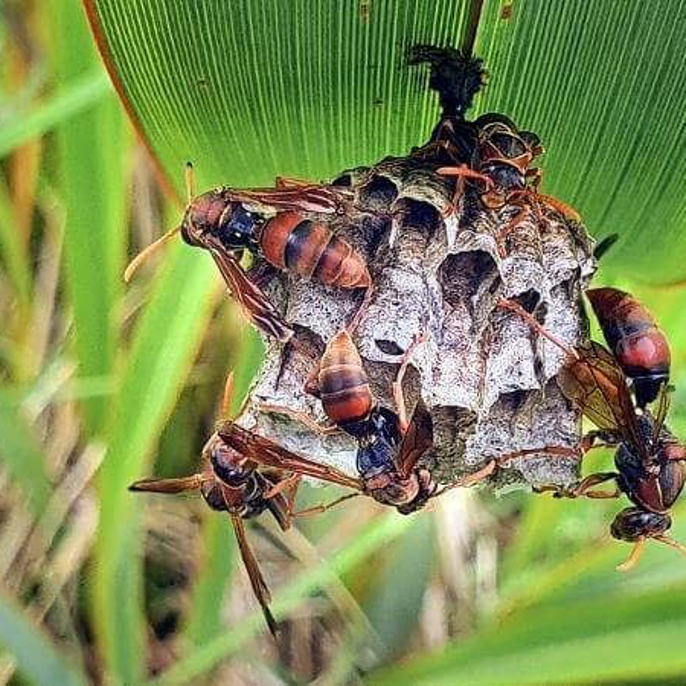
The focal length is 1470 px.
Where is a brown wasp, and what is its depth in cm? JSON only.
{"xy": [650, 432], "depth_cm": 12.5}
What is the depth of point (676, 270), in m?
0.144
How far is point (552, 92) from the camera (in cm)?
12.2
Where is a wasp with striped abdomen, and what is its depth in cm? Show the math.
Location: (267, 241)
Opposite edges: (163, 235), (362, 256)
Size in pixels = sqrt((362 - 163)^2 + (256 - 235)^2) = 200 px
Actual size ≈ 1.6 cm
Distance = focal length * actual size / size in pixels = 1470 * 1.6 / 200 = 11.8 cm
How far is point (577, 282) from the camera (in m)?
0.125
